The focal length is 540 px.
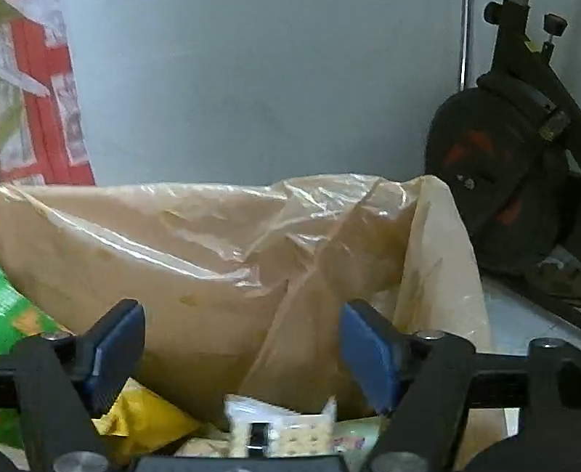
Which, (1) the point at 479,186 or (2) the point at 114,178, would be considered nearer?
(2) the point at 114,178

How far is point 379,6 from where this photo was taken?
133.3 cm

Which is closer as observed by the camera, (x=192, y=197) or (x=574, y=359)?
(x=574, y=359)

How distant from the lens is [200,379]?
13.22 inches

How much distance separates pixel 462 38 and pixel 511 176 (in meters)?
0.532

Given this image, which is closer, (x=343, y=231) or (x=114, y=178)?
(x=343, y=231)

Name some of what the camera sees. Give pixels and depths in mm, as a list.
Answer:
- white packet (282, 428): 209 mm
- yellow packet (148, 417): 315 mm

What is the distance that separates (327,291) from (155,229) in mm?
106

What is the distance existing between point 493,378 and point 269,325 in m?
0.230

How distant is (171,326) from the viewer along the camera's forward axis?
0.321 metres

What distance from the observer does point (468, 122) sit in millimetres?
1277

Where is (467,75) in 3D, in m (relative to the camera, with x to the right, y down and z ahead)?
(0.537, -0.468, 1.512)

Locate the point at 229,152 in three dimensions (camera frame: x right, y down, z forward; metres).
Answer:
(-0.143, -0.197, 1.262)

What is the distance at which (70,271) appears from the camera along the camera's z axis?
323 mm

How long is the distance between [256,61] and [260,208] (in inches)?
39.81

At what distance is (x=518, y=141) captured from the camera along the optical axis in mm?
1143

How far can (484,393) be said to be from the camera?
0.088 metres

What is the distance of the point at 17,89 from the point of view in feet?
2.213
